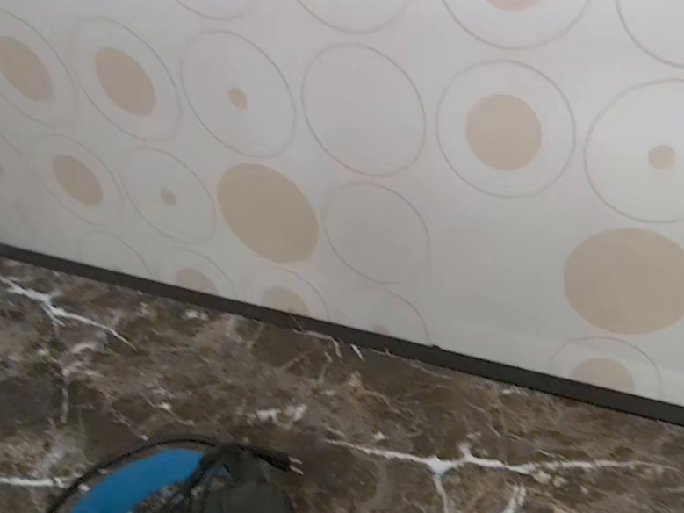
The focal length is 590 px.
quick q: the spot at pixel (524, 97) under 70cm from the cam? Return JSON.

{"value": true}

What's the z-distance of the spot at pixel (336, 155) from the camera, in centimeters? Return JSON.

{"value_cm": 50.8}

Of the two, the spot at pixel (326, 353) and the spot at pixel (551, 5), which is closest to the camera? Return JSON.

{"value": "spot at pixel (551, 5)"}

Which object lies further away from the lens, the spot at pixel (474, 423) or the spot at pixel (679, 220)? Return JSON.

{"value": "spot at pixel (474, 423)"}

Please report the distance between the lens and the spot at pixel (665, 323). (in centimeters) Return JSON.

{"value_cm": 46.1}

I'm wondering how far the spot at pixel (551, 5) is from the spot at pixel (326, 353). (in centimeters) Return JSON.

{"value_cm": 34.7}

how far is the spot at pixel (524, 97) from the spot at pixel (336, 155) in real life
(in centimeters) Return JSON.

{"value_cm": 16.7}

